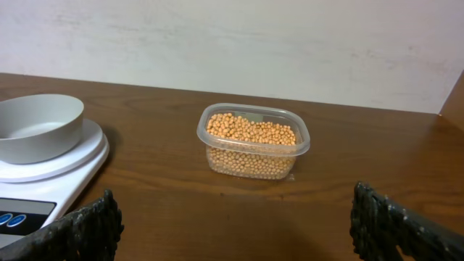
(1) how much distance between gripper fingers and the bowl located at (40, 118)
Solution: About 37.6 centimeters from the bowl located at (40, 118).
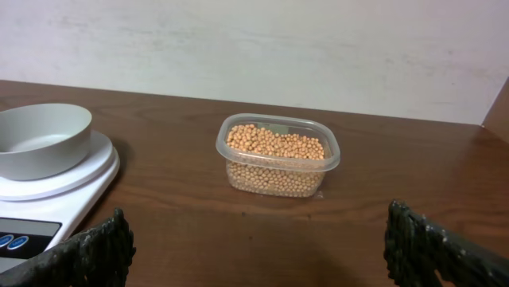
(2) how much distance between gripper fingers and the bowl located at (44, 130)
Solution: About 37.6 centimeters from the bowl located at (44, 130).
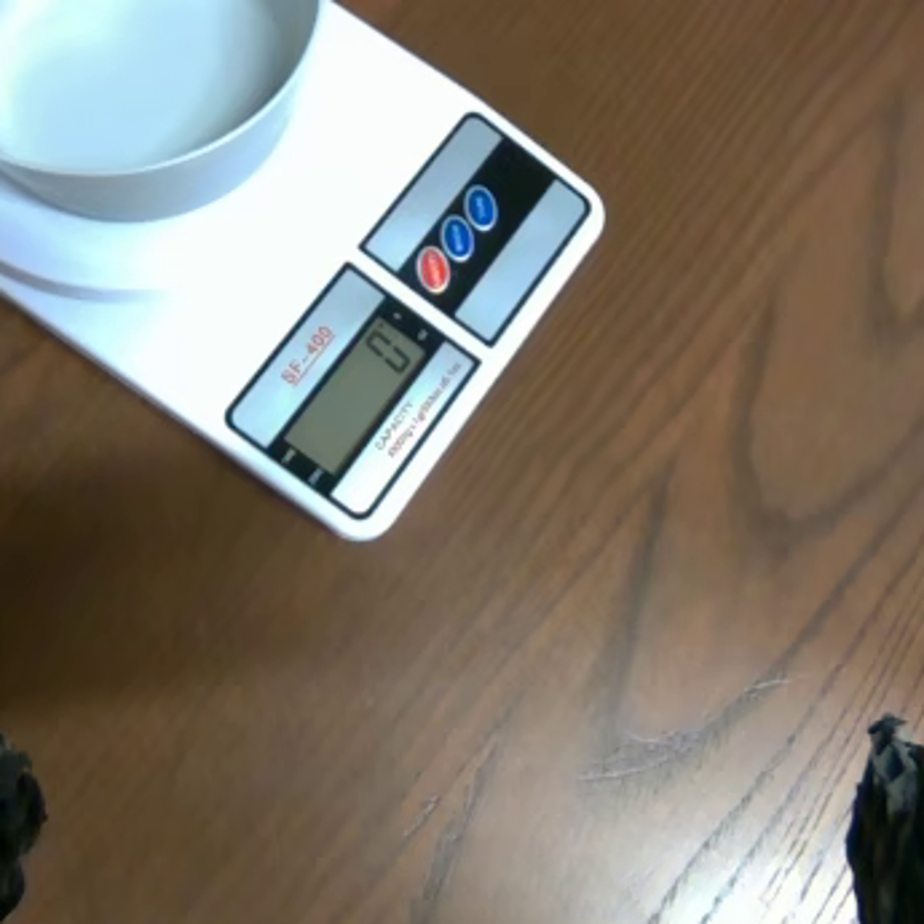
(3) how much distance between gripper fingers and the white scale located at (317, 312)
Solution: About 21.0 centimeters from the white scale located at (317, 312).
